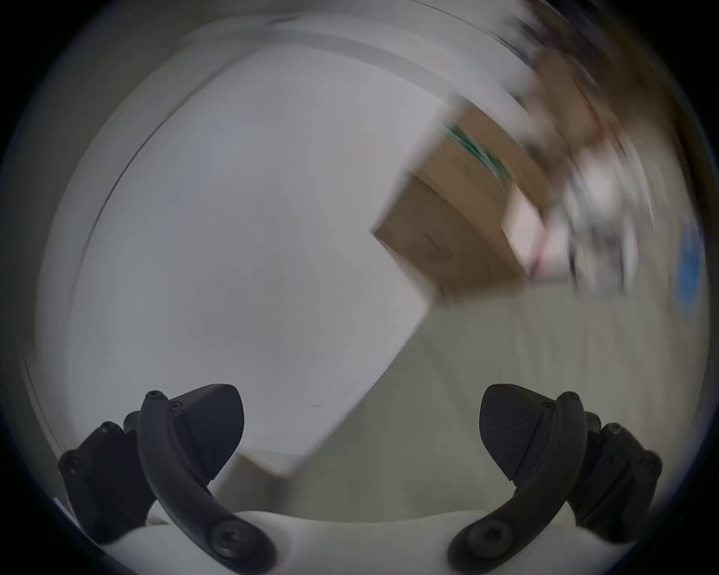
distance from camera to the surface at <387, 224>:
0.922 m
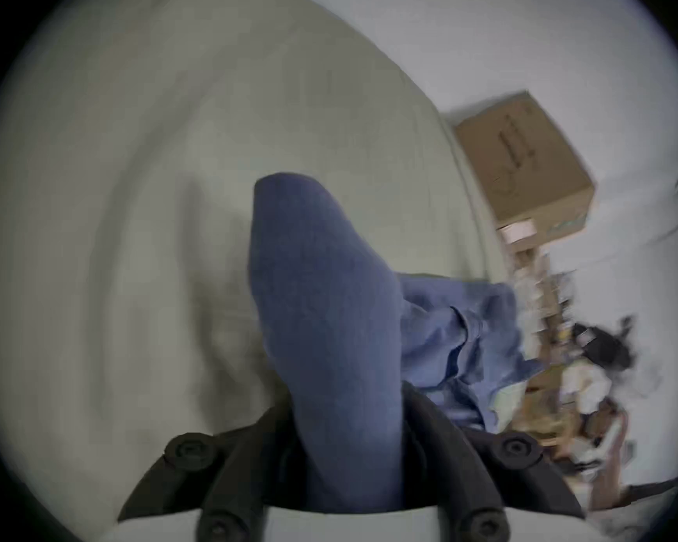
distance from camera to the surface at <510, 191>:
0.681 m
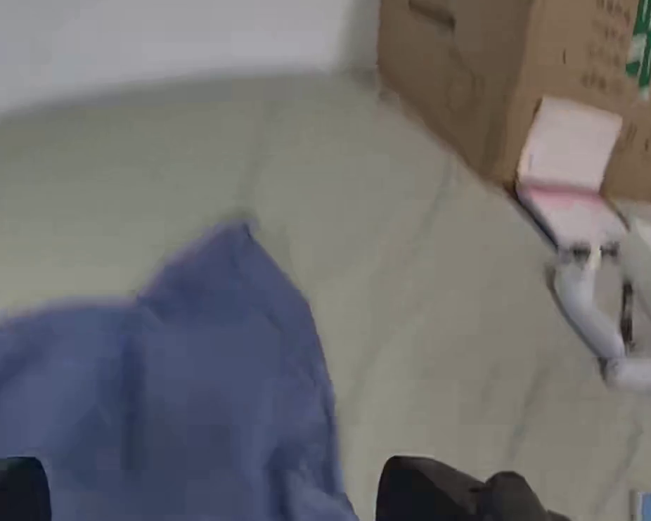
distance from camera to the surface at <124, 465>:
0.253 m
